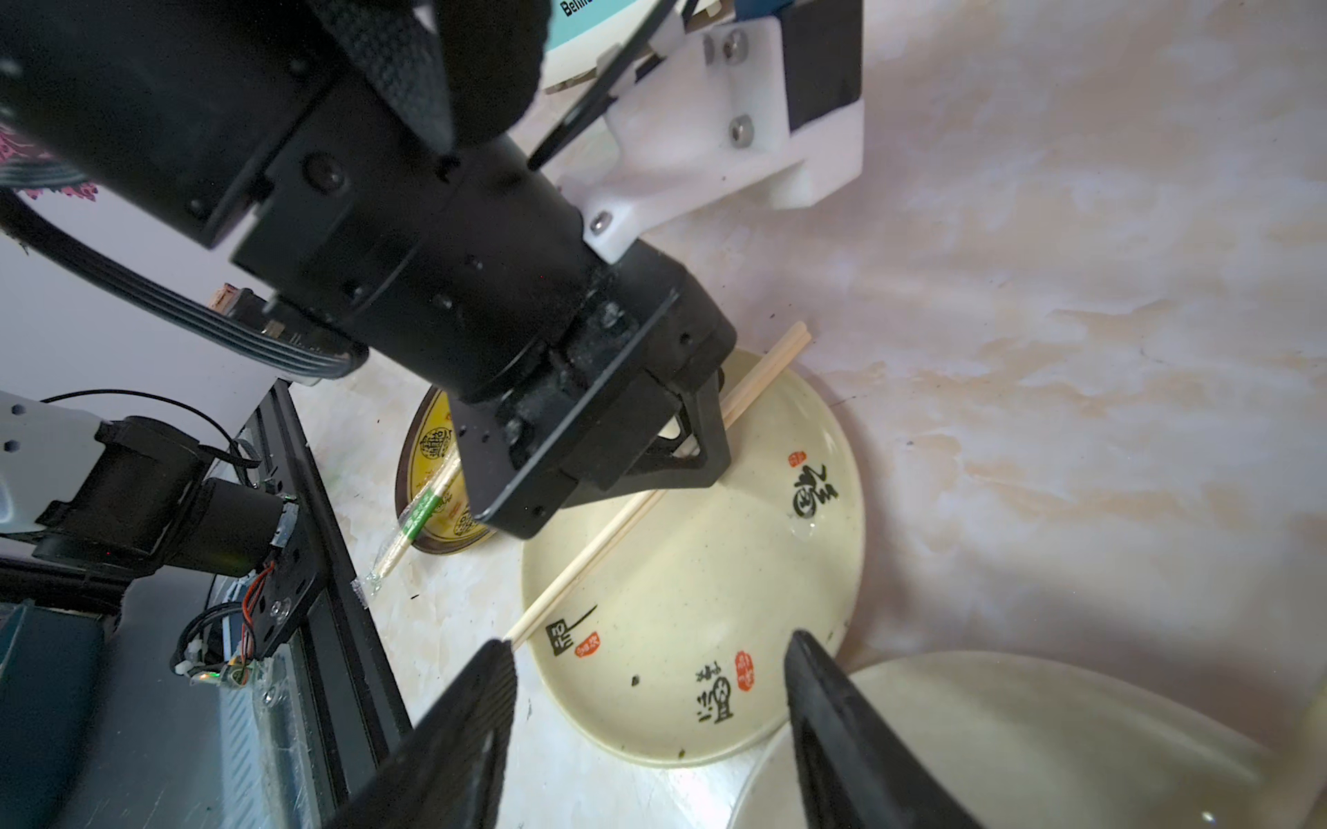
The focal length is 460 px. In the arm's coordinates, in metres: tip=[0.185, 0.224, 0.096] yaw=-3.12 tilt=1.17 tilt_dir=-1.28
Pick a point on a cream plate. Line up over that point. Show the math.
Cream plate: at (661, 646)
Where the gripper would land: (769, 697)
Offset right in the image ≈ -0.045 m
Offset up in the image ≈ 0.018 m
Image right, in the arm's axes = (cos(yaw), sin(yaw)) = (cos(-3.12), sin(-3.12)) = (-1.000, -0.022)
Image up, in the arm's axes = (-sin(yaw), cos(yaw)) = (0.022, -1.000)
Move = offset right · image right + offset up · image up = -0.045 · (-1.000, -0.022) + 0.018 · (0.022, -1.000) = (0.045, -0.017) m
Goal = tip + move = (0.185, 0.224) + (0.045, -0.017) = (0.230, 0.207) m
Distance to move = √(0.045² + (-0.017)²) = 0.048 m
Lined up before the move (within 0.02 m)? 0.048 ≥ 0.02, so no
